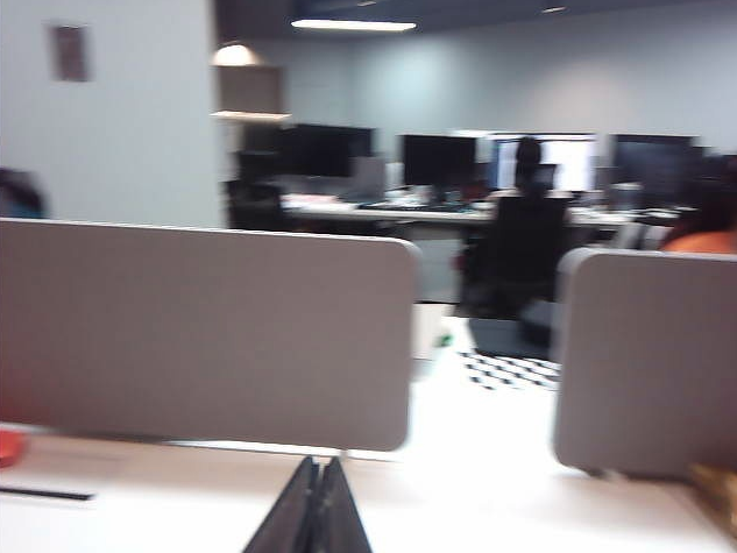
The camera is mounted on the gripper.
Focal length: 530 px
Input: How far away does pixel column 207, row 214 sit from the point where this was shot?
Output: About 2469 mm
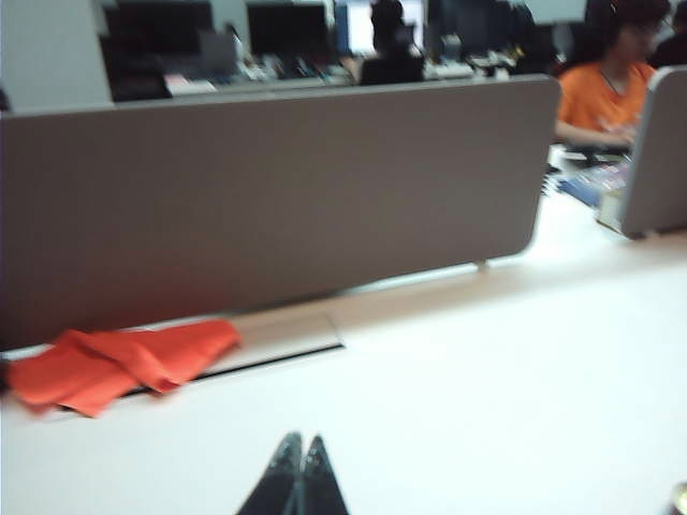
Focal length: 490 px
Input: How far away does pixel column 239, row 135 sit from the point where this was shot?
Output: About 649 mm
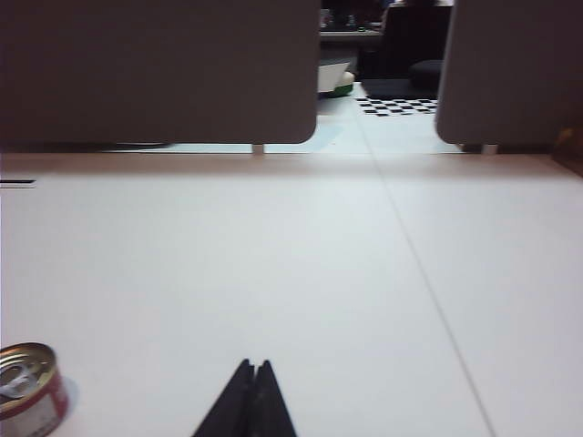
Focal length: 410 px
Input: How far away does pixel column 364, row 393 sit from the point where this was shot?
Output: About 287 mm
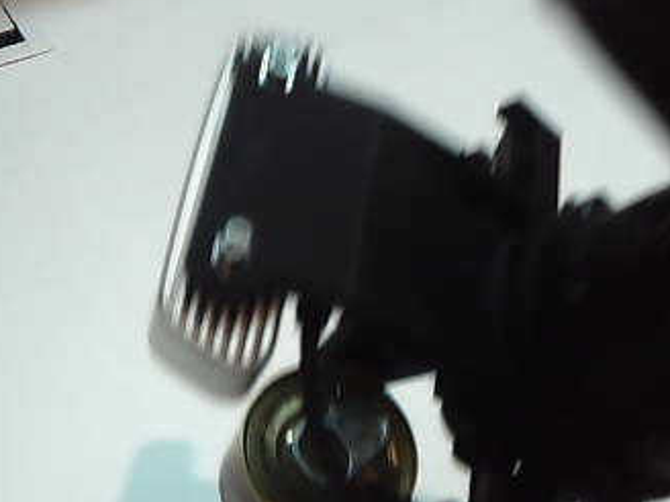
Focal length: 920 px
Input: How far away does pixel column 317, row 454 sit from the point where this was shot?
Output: About 248 mm
